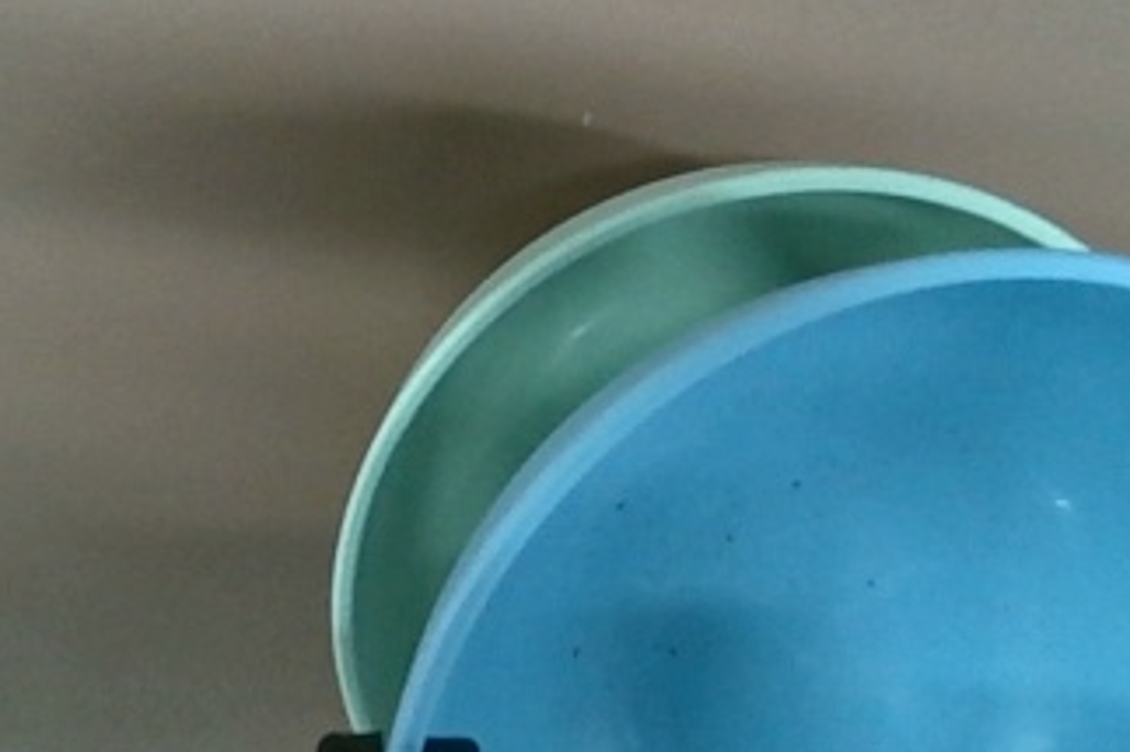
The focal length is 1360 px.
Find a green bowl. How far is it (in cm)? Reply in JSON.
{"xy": [558, 372], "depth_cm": 21.6}
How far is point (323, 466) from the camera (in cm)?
24.7
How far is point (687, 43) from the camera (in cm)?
22.5
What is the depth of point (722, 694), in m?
0.183
